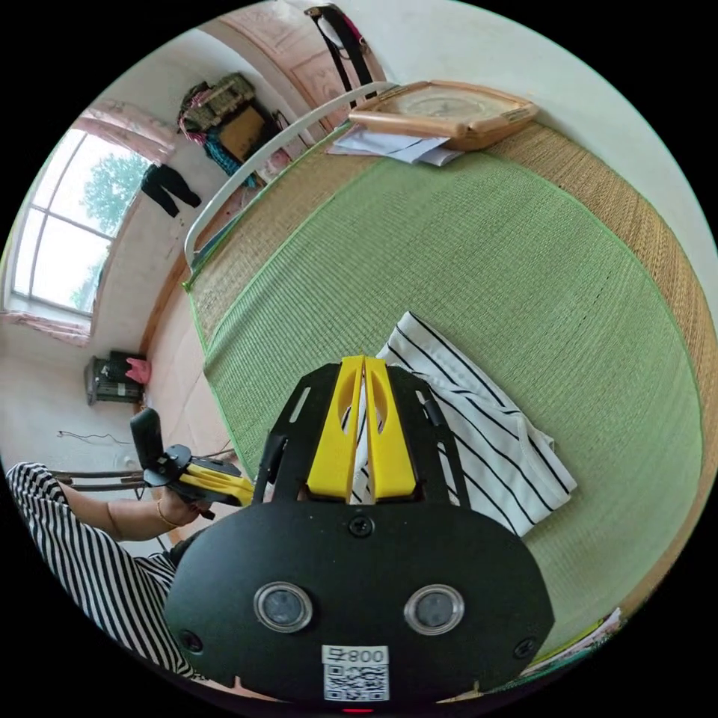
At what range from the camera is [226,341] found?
382mm

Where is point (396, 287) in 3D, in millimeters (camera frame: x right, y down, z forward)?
(44, -108, 275)

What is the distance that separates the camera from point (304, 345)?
317 millimetres

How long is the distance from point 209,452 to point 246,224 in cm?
148.2

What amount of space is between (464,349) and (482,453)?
12.1cm

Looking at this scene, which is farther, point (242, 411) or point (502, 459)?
point (242, 411)

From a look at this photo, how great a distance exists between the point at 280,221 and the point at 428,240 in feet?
1.122

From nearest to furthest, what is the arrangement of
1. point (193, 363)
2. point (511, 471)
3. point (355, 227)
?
point (511, 471) → point (355, 227) → point (193, 363)

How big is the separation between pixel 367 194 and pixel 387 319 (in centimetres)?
25.7

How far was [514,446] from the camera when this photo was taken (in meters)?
0.184

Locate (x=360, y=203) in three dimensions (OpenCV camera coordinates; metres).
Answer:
(-0.006, -0.296, 0.315)

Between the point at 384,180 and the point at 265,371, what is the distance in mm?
412

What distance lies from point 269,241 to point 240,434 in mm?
404

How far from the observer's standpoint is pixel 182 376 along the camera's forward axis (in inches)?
58.79

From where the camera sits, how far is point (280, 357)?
0.331 meters

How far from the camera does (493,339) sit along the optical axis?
22.1cm

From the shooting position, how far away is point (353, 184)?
1.075ft

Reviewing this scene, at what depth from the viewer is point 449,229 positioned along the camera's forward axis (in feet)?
0.825

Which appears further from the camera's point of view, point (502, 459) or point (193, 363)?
point (193, 363)

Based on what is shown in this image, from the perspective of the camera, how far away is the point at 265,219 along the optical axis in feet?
1.358

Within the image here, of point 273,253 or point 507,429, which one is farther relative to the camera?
point 273,253

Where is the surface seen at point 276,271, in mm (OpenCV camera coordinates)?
(-168, -184, 363)

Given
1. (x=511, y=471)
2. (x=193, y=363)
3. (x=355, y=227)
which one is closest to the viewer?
(x=511, y=471)
